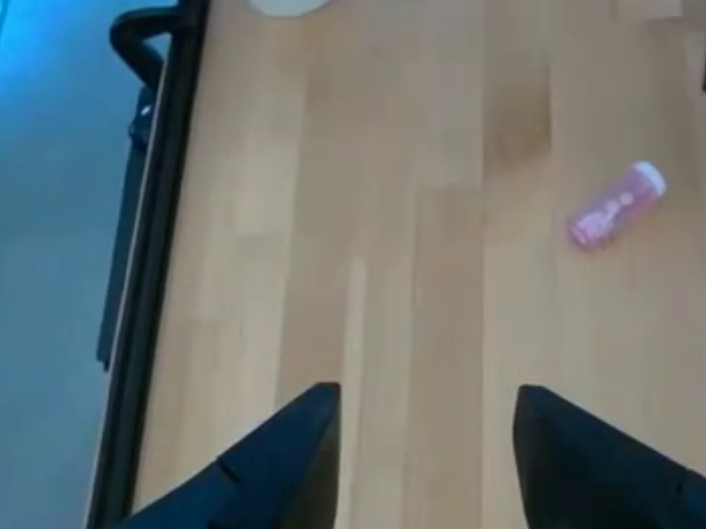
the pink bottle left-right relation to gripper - Right.
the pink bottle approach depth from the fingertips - 12.6 inches.
